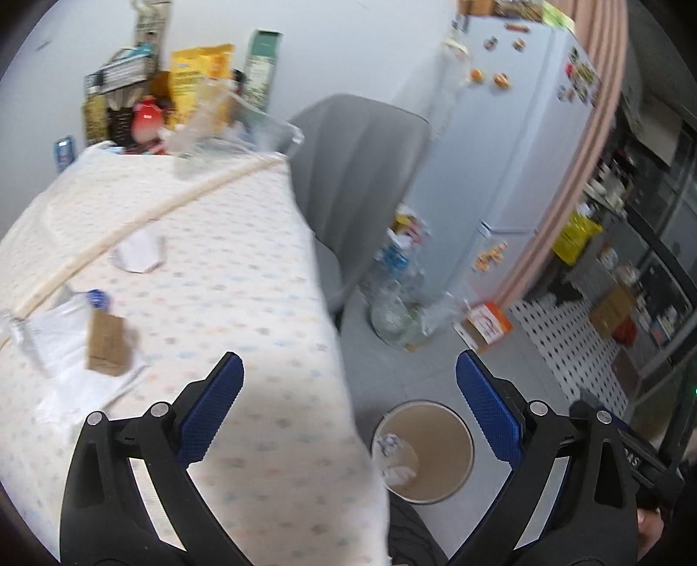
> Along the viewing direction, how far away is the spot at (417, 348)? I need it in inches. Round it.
The depth of the spot at (417, 348) is 45 in.
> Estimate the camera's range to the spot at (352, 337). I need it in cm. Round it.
The estimated depth of the spot at (352, 337) from the camera is 114 cm.
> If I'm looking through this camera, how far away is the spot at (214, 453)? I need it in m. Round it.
Along the camera's viewing axis, the spot at (214, 453) is 0.15 m out.
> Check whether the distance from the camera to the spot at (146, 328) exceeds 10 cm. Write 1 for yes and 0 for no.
1
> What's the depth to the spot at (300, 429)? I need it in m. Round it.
Seen from the camera, the spot at (300, 429) lies at a depth of 0.18 m.
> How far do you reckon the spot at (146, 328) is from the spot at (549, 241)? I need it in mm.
The distance from the spot at (146, 328) to the spot at (549, 241) is 1430 mm.
